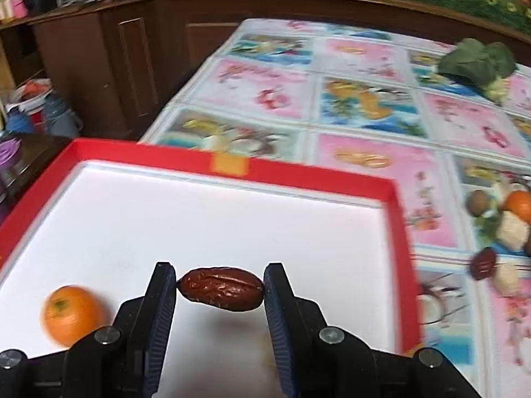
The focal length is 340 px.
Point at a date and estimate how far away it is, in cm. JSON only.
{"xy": [221, 287], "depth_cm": 11.4}
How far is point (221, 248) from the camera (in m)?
0.216
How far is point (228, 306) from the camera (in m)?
0.114
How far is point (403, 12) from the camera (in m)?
1.018
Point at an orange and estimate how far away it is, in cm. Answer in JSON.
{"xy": [73, 311], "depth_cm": 14.9}
